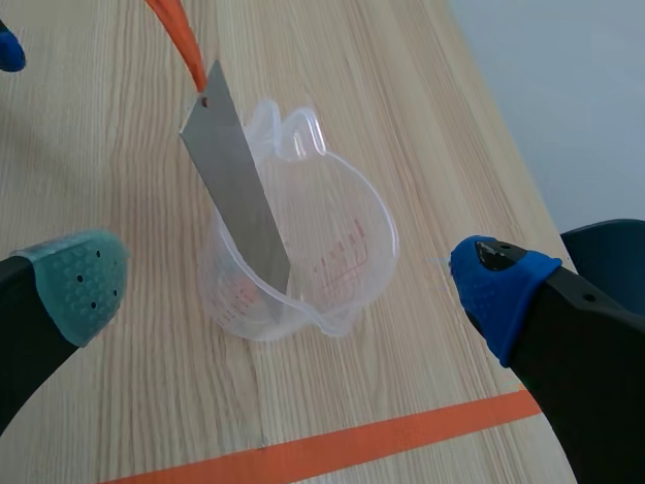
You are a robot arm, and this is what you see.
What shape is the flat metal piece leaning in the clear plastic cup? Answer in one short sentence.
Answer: It is a long, thin rectangle with a pointed top end.
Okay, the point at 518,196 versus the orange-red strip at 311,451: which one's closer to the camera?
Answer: the orange-red strip at 311,451
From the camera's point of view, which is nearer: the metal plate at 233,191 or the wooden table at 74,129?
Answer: the metal plate
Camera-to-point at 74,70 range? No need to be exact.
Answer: 265 mm
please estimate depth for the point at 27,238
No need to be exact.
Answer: 209 mm
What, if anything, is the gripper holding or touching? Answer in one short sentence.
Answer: The gripper isn't holding or touching anything.
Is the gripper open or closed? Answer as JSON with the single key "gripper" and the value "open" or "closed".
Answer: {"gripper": "open"}
